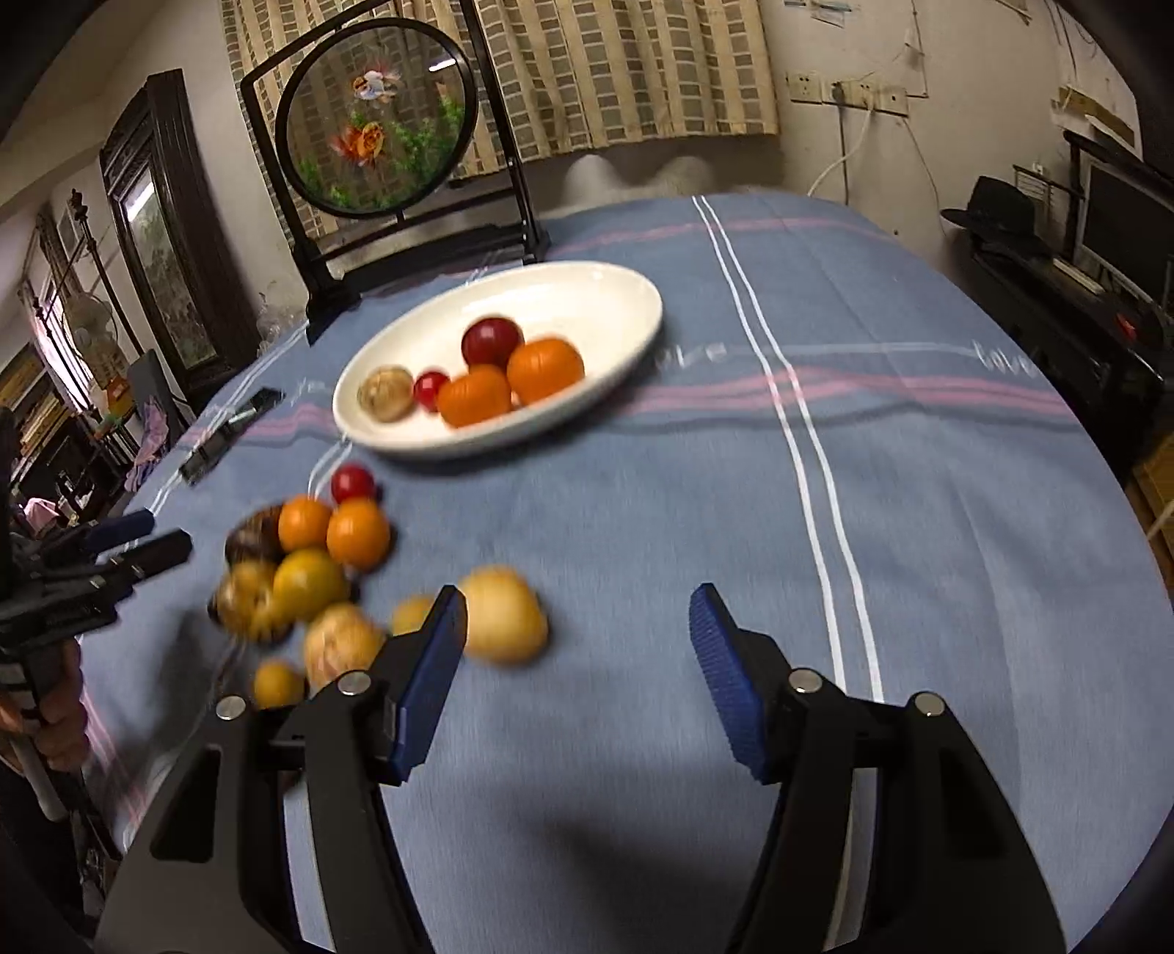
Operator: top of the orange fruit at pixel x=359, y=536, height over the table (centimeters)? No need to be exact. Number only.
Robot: 3
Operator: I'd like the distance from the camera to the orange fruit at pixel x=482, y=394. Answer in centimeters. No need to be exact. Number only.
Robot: 25
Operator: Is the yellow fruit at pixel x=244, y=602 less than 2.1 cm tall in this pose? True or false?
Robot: False
